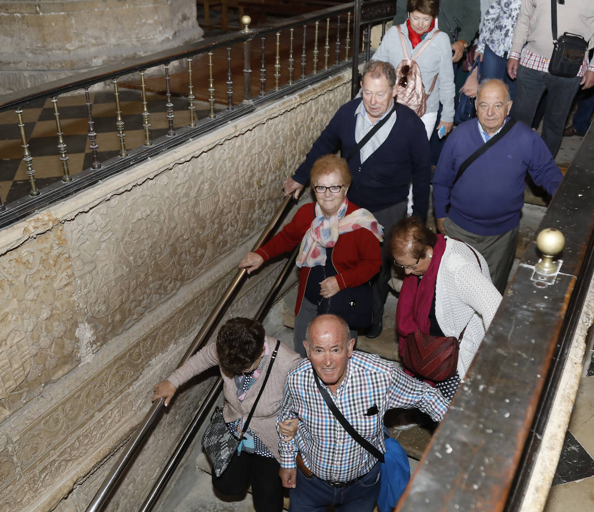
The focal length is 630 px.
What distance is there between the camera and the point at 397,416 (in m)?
3.79

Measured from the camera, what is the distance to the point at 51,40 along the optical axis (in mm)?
5180

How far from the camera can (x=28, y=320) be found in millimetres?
2828

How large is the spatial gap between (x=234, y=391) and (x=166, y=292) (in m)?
1.05

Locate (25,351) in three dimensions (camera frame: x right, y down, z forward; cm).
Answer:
(-123, 43, 287)

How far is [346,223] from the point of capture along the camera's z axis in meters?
3.15

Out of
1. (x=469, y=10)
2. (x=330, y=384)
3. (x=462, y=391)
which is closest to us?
(x=462, y=391)

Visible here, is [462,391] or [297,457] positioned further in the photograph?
[297,457]

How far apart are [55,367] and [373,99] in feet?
6.84

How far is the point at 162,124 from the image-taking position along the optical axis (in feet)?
13.8

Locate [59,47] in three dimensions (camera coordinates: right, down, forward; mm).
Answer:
(-1938, -1705, 5214)

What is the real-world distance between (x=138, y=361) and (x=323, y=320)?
5.55ft

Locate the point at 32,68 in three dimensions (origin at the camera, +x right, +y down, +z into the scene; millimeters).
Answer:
(-2136, -1519, 5154)

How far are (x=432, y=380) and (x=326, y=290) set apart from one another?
716mm

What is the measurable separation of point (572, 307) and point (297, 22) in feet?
10.3

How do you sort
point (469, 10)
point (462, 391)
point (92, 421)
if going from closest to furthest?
1. point (462, 391)
2. point (92, 421)
3. point (469, 10)

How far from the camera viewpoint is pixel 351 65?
16.8ft

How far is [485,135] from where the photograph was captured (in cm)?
311

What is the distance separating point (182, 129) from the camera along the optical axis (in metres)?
3.58

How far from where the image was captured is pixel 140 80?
217 inches

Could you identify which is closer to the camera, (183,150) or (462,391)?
(462,391)

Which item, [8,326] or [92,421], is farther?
[92,421]

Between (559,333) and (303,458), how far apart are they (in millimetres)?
1553
